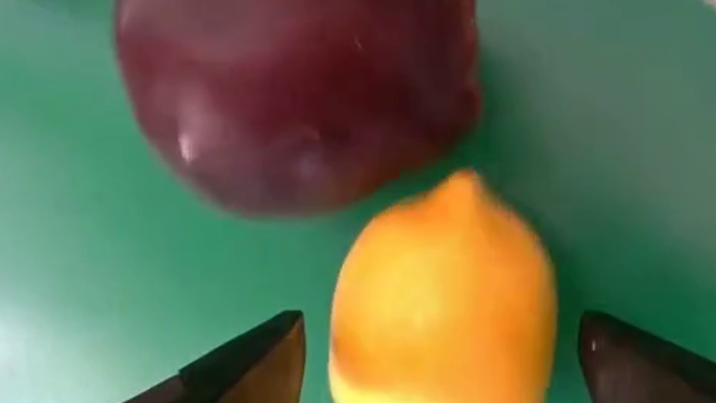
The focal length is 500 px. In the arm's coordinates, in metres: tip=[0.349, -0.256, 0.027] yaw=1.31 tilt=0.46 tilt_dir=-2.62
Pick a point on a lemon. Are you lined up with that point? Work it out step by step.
Lemon: at (443, 331)
Where the gripper would land: (449, 337)
Offset right in the image: about 0.005 m
Offset up in the image: about 0.006 m
Image right, in the arm's axes = (cos(yaw), sin(yaw)) = (cos(1.31), sin(1.31)) = (0.258, 0.966)
Image up, in the arm's axes = (-sin(yaw), cos(yaw)) = (-0.966, 0.258)
Move = offset right * image right + offset up * image up = 0.005 * (0.258, 0.966) + 0.006 * (-0.966, 0.258) = (-0.005, 0.006) m
Target = tip + move = (0.349, -0.256) + (-0.005, 0.006) = (0.344, -0.250) m
Distance to move = sqrt((-0.005)^2 + 0.006^2) = 0.008 m
Lined up (within 0.02 m)? 0.008 < 0.02, so yes
